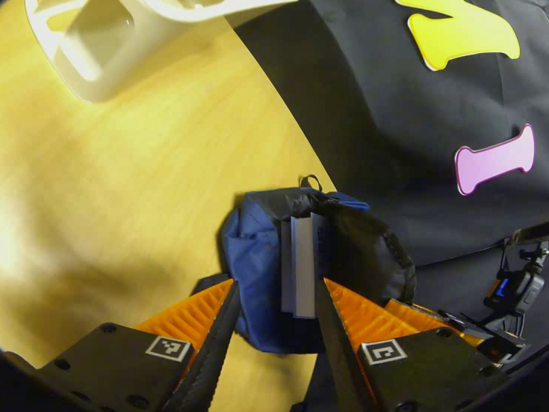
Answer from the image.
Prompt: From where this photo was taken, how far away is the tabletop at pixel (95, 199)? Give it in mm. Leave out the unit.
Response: 157

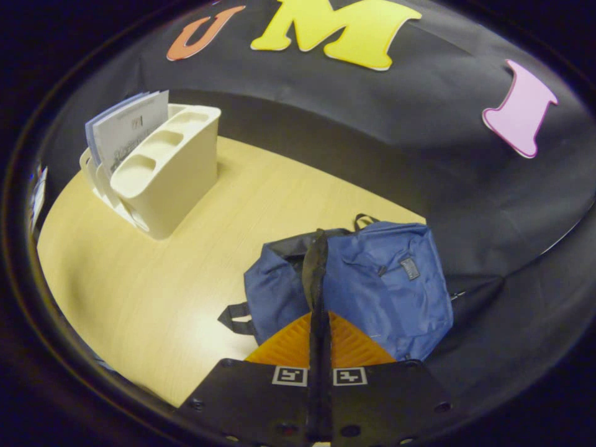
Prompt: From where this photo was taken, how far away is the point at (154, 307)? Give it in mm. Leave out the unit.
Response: 265

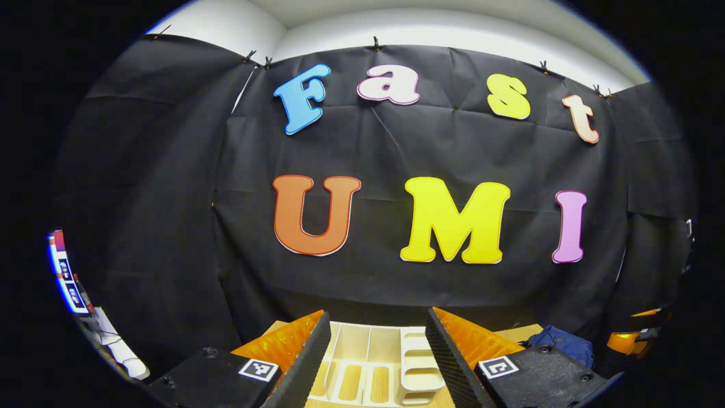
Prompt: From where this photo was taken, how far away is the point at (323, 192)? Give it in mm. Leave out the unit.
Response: 665

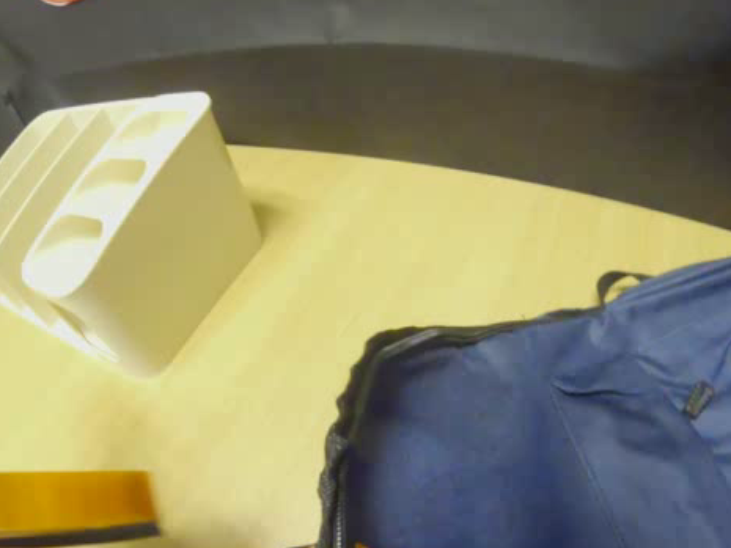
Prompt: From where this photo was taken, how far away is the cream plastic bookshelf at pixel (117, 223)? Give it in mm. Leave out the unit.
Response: 365

